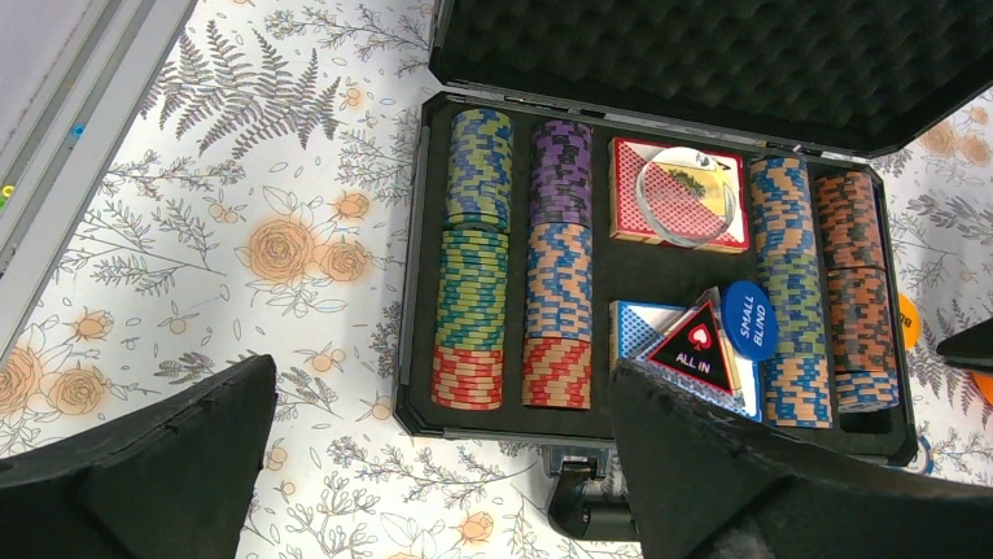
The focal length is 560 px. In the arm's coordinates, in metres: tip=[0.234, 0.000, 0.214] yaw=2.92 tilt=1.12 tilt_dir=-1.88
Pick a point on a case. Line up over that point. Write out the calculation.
Case: at (812, 69)
Where the gripper would land: (382, 407)
Error right in the picture ≈ 0.256 m
Error up in the picture ≈ 0.208 m
Picture right, in the arm's axes = (cos(yaw), sin(yaw)) = (cos(2.92), sin(2.92)) = (-0.976, 0.220)
Picture up, in the arm's axes = (-sin(yaw), cos(yaw)) = (-0.220, -0.976)
Move = error right × picture right + error up × picture up = 0.256 × (-0.976, 0.220) + 0.208 × (-0.220, -0.976) = (-0.296, -0.147) m
New position = tip + move = (0.234, 0.000) + (-0.296, -0.147) = (-0.062, -0.147) m
Length of the move = √((-0.296)² + (-0.147)²) = 0.330 m
Lined up before moving (within 0.02 m)? 0.330 ≥ 0.02, so no
